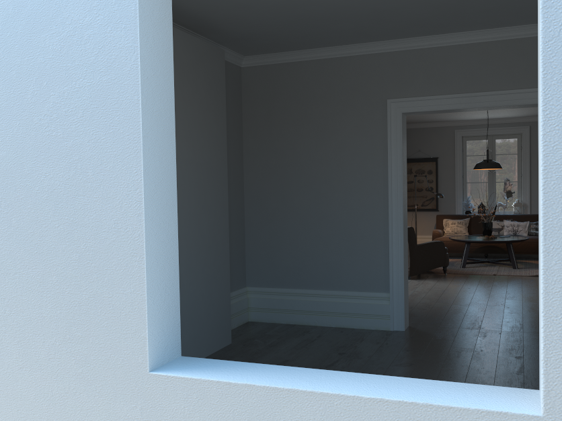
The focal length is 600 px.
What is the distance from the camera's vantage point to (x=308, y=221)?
5.99 m

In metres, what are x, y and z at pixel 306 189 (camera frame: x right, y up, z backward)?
(0.25, 0.22, -5.99)

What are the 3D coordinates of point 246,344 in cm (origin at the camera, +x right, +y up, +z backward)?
(-31, -119, -529)

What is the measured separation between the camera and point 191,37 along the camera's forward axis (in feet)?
15.5

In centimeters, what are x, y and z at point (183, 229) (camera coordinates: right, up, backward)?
(-75, -15, -460)

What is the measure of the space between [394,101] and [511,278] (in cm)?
440

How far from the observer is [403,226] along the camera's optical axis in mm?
5641

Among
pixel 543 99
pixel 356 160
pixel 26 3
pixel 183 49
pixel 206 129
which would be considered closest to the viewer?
pixel 543 99

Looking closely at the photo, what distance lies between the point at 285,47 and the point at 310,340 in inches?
109

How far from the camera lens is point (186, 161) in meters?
4.65

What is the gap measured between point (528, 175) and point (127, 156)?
11.3m

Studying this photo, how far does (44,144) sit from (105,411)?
94cm

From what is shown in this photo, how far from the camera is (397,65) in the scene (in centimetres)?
560

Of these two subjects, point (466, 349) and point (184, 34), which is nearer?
point (184, 34)

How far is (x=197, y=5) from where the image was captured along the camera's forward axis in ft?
14.5

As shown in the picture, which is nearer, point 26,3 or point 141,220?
point 141,220

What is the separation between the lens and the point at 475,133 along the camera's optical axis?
40.0ft

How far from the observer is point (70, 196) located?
2.04m

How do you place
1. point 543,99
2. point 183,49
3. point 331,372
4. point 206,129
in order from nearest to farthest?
point 543,99 < point 331,372 < point 183,49 < point 206,129

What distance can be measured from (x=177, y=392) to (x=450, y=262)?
364 inches

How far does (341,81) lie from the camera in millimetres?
5814

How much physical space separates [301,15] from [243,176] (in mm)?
2005

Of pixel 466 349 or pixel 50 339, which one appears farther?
pixel 466 349
